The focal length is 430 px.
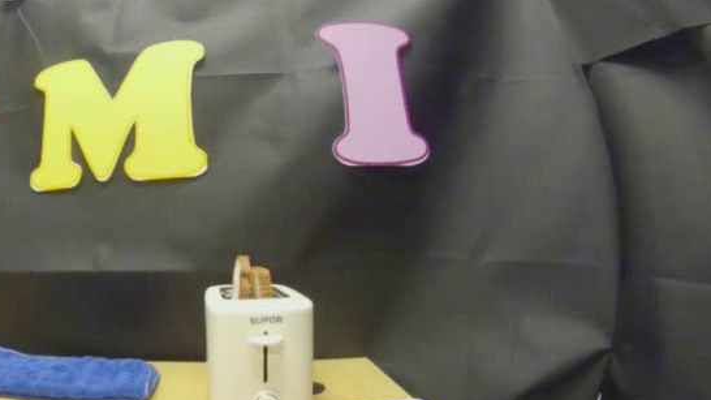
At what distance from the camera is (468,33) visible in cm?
76.3

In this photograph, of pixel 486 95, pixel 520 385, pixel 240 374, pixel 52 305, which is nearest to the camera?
pixel 240 374

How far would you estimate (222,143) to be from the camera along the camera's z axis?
2.240 ft

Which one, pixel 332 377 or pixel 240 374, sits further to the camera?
pixel 332 377

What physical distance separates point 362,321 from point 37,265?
60.5 centimetres

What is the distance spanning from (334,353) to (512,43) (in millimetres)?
785

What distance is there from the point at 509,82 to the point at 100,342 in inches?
37.14

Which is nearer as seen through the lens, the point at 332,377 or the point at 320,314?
the point at 332,377

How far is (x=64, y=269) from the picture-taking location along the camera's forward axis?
586 millimetres

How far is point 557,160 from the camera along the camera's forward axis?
2.397ft

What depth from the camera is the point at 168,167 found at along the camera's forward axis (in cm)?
66.3

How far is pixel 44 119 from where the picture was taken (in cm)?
64.5

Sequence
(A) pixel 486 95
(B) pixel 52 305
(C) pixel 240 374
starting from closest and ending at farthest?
(C) pixel 240 374 → (B) pixel 52 305 → (A) pixel 486 95

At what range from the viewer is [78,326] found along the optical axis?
0.577 m

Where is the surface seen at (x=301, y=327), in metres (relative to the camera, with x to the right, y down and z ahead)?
(-0.057, 0.161, 0.442)

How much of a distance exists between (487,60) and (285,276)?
61.2cm

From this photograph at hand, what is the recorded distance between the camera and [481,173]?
72.0 cm

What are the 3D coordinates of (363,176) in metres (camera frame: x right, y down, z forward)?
(0.015, -0.044, 0.691)

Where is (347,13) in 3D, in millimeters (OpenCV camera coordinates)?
(15, -416, 750)

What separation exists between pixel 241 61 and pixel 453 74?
38.4cm

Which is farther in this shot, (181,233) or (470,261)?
(470,261)

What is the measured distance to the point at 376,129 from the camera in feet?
2.252

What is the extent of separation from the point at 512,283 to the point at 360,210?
1.009ft
